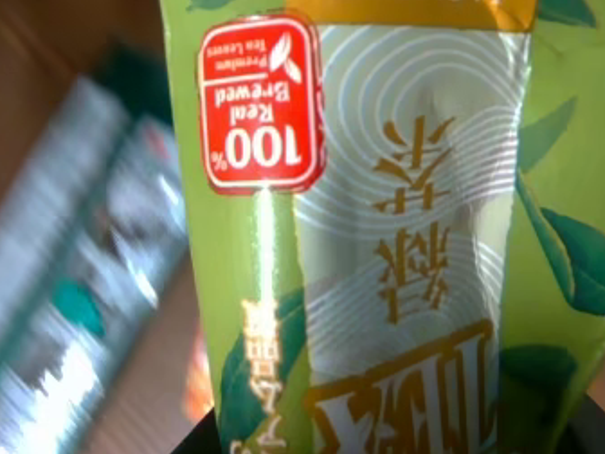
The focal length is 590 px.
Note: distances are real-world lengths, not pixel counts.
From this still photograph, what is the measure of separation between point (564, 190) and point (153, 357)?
1.203ft

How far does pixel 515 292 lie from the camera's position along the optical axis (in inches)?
2.47

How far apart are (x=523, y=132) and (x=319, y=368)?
0.033 metres

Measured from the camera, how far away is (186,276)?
15.61 inches

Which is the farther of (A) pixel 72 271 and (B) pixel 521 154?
(A) pixel 72 271

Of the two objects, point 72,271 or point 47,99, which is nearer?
point 72,271

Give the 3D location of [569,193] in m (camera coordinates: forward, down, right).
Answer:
(0.063, -0.004, 0.031)

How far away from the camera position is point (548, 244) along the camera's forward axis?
63 mm

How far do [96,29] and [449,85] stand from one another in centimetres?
45.1

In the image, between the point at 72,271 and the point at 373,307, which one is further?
the point at 72,271

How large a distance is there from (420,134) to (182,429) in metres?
0.363

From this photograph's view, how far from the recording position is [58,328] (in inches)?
16.15

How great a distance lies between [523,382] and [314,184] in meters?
0.033

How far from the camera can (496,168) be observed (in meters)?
0.061

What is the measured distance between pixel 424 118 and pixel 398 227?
1.2 centimetres

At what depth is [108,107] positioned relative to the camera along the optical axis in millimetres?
435

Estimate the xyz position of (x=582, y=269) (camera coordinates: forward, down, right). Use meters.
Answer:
(0.064, 0.005, 0.032)

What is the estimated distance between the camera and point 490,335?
62mm

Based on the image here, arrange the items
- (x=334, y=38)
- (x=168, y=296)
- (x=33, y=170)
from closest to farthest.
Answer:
(x=334, y=38) → (x=168, y=296) → (x=33, y=170)

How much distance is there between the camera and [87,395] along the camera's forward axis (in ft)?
1.302

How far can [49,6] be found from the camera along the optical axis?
477 millimetres

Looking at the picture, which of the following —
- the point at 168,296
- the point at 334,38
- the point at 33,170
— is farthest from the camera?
the point at 33,170

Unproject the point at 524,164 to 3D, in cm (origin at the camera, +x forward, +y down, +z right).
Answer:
(6.2, -0.7, 2.5)
